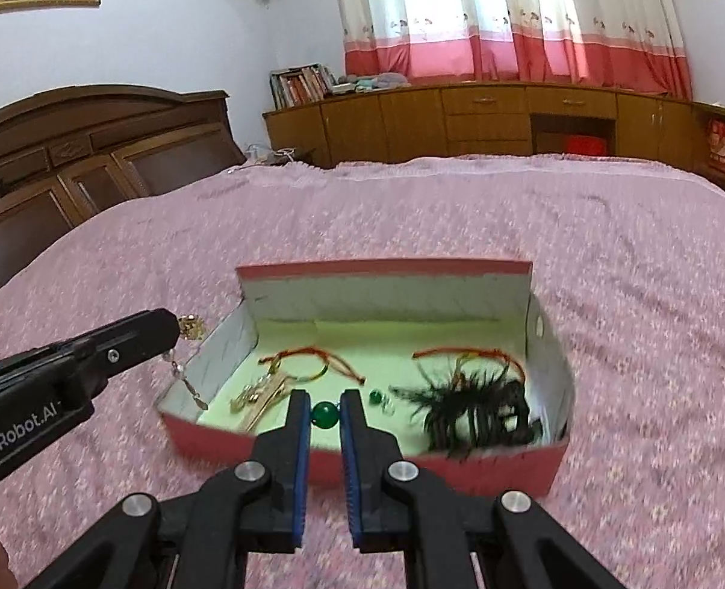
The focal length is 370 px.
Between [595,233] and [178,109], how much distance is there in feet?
5.541

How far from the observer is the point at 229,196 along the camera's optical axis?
961 mm

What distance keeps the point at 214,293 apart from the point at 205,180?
2.520 ft

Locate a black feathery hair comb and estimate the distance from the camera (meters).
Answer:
[477, 410], 0.194 meters

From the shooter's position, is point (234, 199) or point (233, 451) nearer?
point (233, 451)

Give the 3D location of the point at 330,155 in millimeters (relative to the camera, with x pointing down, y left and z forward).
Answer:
(-878, 184, 2210)

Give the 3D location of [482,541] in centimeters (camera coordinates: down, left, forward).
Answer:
(5.2, -2.7, 6.4)

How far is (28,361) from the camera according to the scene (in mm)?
111

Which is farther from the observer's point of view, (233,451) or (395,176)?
(395,176)

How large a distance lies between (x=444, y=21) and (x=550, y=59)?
0.751 meters

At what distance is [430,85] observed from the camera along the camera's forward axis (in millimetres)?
1889

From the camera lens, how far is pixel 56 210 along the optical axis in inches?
31.70

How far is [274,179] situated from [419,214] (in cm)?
79.6

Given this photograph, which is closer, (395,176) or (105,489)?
(105,489)

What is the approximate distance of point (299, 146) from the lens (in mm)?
2220

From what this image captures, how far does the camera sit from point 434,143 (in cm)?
204.1

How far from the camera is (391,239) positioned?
51.0 cm

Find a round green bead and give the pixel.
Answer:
[324,415]

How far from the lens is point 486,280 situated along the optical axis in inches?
11.49
